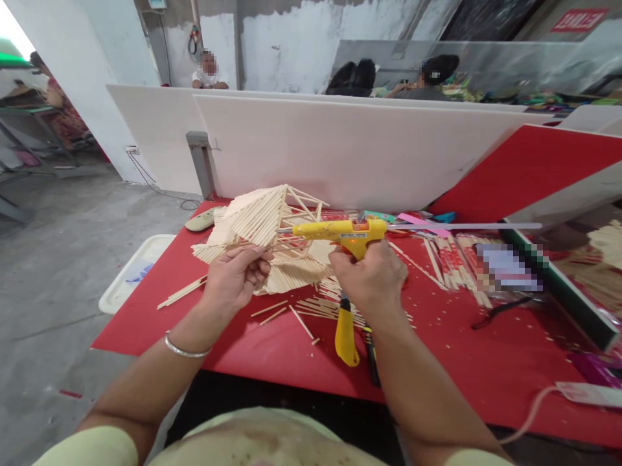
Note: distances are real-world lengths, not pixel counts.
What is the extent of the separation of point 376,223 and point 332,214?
1.537 feet

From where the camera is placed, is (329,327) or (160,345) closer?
(160,345)

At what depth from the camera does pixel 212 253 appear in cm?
32.3

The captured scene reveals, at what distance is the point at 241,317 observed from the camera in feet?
1.297

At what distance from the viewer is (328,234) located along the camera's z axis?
262 mm

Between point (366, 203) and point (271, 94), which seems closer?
point (271, 94)

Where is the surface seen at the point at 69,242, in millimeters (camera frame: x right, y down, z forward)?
(-1743, 94, 1093)

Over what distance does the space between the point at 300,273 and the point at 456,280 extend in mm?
456

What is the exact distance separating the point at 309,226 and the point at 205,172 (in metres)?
0.512

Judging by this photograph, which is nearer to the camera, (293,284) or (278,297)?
(293,284)

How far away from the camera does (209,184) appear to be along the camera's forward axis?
62.1 cm

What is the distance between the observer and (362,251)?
0.904 feet

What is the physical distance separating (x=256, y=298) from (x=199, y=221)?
1.094 ft

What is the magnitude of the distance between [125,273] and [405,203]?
3.774 feet

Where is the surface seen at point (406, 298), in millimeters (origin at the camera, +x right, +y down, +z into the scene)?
(210, 202, 544)

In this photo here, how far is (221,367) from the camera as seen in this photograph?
1.062 ft

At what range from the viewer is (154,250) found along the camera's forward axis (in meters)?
0.838

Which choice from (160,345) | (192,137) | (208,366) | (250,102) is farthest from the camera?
(192,137)

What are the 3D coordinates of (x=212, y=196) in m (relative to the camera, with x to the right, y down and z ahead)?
(-0.346, -0.174, 0.668)

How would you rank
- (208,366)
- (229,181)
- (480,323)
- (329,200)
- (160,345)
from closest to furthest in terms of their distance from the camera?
(160,345)
(208,366)
(480,323)
(229,181)
(329,200)

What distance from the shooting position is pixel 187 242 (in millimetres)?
496

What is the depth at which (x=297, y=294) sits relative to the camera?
1.550 ft

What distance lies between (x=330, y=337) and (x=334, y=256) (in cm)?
26.6
